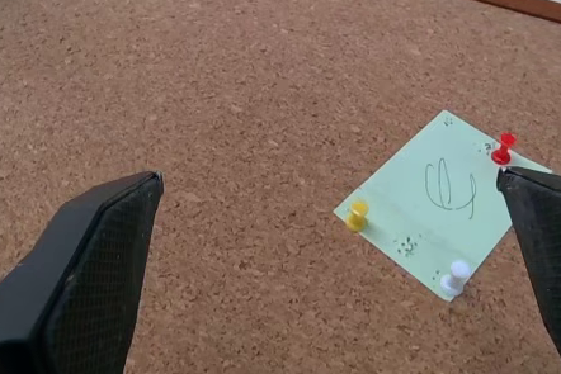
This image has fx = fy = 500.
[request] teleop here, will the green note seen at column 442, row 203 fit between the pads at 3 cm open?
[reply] No.
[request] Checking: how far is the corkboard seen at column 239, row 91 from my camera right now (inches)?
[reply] 8.9
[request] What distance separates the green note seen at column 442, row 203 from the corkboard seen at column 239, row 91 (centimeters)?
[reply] 9.9
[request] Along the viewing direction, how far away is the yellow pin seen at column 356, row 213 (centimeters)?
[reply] 17.5
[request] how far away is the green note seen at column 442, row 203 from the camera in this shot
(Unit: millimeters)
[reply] 188
